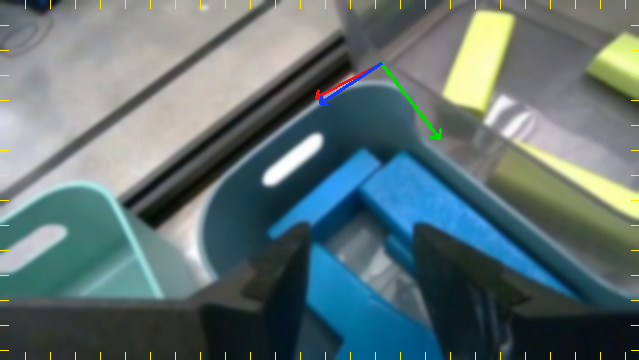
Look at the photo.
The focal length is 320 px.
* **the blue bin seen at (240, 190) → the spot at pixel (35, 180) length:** 1.727m
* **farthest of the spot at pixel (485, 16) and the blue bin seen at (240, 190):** The spot at pixel (485, 16)
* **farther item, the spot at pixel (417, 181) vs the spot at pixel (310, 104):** The spot at pixel (310, 104)
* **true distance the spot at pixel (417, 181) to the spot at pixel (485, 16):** 0.133m
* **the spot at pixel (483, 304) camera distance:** 0.064m
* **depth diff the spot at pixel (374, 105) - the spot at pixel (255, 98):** -0.058m
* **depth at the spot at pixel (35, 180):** 1.381m
